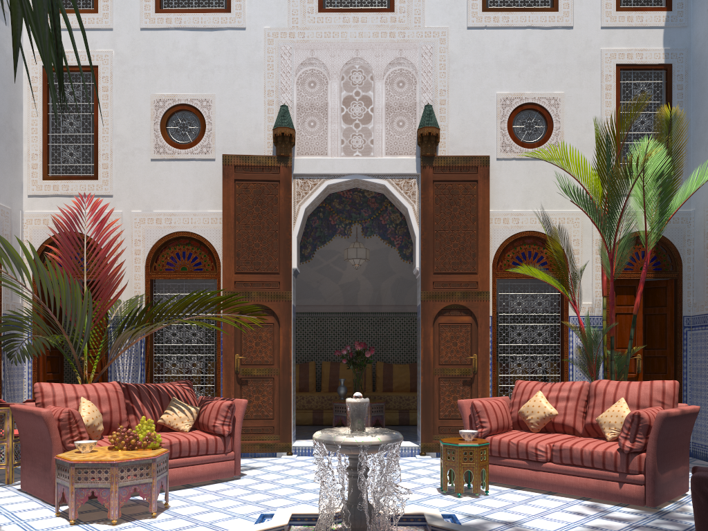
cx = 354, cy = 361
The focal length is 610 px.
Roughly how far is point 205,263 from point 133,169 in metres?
0.99

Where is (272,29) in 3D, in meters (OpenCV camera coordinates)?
(-0.69, -2.81, 5.13)

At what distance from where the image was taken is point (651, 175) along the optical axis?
168 inches

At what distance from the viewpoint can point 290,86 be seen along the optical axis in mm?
5128

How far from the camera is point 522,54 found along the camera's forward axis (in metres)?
5.12

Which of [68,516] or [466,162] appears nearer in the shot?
[68,516]

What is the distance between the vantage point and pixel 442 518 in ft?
9.64

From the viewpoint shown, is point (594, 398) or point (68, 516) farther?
point (594, 398)

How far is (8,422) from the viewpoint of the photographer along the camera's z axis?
158 inches

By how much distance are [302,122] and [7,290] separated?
2.79 m

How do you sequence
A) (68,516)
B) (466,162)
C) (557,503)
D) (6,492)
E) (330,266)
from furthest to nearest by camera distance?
(330,266)
(466,162)
(6,492)
(557,503)
(68,516)

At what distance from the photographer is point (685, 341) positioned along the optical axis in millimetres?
5107

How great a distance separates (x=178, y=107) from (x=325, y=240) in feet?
5.48

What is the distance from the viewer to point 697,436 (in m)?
5.01

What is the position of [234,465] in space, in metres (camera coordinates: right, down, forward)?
(-0.82, 0.72, 4.17)

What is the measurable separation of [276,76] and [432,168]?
5.06ft

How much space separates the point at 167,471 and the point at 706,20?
5367 millimetres

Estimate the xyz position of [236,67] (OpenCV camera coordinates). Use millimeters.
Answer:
(-994, -2493, 5138)

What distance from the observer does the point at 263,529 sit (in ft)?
9.06

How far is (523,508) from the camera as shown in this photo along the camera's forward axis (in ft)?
11.0

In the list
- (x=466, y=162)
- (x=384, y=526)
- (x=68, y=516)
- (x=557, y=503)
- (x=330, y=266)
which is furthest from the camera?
(x=330, y=266)

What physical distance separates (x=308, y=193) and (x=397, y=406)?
266cm

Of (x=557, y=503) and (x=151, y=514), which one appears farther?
(x=557, y=503)
